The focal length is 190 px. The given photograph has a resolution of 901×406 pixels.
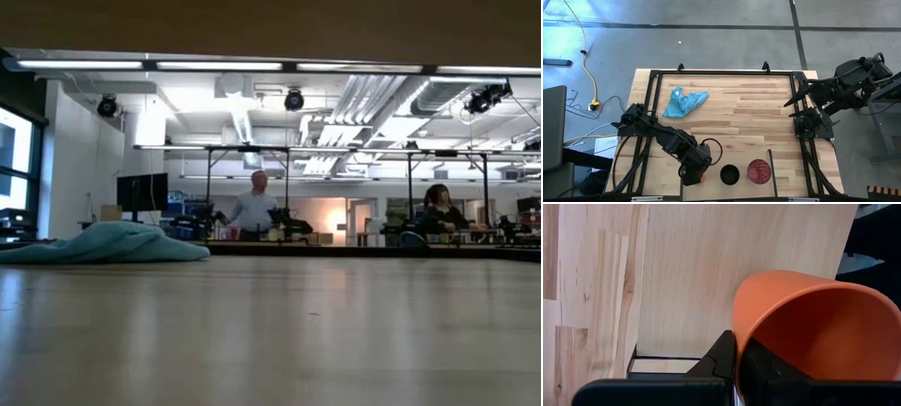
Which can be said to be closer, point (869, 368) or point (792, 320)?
point (869, 368)

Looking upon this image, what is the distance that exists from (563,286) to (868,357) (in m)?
0.36

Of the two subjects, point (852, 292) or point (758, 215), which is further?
point (758, 215)

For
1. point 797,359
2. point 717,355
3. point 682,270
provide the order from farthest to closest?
point 682,270 → point 797,359 → point 717,355

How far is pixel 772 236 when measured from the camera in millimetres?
184

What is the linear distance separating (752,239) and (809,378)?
14.7 cm

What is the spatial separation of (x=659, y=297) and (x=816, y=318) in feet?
0.42

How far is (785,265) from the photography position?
0.642 ft

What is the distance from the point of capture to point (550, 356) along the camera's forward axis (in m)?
0.30

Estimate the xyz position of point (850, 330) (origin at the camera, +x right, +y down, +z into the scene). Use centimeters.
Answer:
(7.6, 1.5, 11.4)

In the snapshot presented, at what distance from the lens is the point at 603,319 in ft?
1.01

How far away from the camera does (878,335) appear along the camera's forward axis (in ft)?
0.32

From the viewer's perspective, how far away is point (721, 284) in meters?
0.19

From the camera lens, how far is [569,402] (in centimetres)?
33.1

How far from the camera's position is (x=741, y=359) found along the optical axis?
0.09m

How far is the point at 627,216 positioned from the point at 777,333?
0.866ft

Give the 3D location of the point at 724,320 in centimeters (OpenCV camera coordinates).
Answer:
(0.2, 1.5, 19.7)

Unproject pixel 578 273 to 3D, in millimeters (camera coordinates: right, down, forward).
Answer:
(-210, -46, 280)

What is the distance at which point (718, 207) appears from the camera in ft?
0.55

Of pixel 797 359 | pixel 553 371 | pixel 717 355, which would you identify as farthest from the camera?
pixel 553 371

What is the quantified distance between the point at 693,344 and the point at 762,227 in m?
0.13

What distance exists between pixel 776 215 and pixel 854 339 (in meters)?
0.12
